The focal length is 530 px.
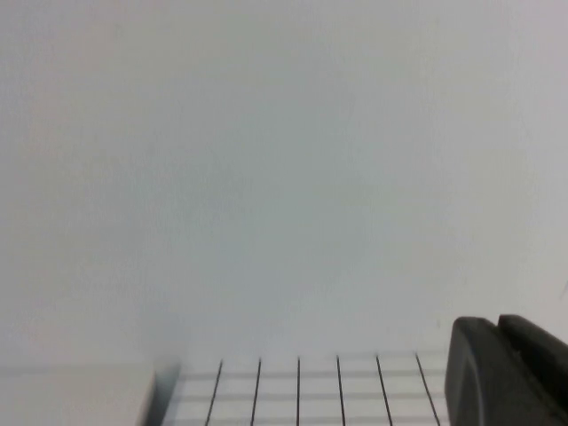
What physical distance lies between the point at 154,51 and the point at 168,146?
0.311ft

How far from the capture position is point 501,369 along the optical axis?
0.087 m

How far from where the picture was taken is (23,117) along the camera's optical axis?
550 mm

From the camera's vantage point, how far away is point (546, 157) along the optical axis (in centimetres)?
56.5

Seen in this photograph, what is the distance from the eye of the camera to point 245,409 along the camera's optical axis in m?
0.599

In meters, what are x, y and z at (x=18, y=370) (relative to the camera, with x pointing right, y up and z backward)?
(-0.333, -0.191, -0.685)

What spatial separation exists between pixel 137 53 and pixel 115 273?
25.3cm

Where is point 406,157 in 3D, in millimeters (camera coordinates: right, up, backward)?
(133, 66, -566)

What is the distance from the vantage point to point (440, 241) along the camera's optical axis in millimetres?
607

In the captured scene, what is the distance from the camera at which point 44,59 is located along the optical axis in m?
0.527

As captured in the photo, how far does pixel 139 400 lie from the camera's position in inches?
24.51

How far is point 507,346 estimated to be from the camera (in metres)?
0.095

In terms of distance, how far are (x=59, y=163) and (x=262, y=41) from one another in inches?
9.82

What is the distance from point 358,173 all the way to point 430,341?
0.244 meters

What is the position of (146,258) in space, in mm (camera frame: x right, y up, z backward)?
(-154, -44, -618)

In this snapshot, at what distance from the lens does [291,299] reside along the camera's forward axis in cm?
64.2

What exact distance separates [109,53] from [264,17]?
154 mm

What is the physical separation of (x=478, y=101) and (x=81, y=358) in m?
0.556
